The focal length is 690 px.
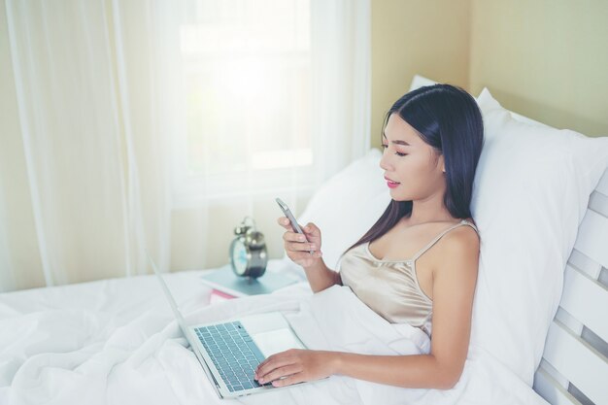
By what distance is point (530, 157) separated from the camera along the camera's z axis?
5.06 ft

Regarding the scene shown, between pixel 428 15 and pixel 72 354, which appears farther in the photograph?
pixel 428 15

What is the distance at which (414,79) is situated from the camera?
2.48 m

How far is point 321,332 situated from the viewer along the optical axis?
5.61ft

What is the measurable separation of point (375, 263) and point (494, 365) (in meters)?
0.37

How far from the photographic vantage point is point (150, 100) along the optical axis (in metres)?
2.39

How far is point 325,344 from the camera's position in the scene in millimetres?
1668

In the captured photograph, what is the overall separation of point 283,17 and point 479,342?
4.57ft

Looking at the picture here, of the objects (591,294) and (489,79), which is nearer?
(591,294)

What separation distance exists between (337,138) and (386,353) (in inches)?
45.3

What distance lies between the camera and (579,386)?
4.67ft

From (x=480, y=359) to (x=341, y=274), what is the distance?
45cm

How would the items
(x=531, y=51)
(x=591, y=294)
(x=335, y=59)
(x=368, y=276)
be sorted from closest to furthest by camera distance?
1. (x=591, y=294)
2. (x=368, y=276)
3. (x=531, y=51)
4. (x=335, y=59)

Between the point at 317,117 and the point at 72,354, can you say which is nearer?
the point at 72,354

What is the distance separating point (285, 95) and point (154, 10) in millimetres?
542

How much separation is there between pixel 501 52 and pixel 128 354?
60.3 inches

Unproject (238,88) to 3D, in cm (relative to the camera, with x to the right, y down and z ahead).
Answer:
(-23, -40, 245)

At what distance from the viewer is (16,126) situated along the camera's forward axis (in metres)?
2.31

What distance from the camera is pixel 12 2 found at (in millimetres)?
2182

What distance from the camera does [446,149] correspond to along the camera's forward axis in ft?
5.12

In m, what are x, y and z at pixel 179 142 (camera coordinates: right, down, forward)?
(-0.44, -0.21, 2.45)

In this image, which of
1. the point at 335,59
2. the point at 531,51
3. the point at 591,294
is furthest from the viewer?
the point at 335,59

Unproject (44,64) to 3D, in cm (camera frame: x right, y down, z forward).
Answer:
(-85, -45, 226)
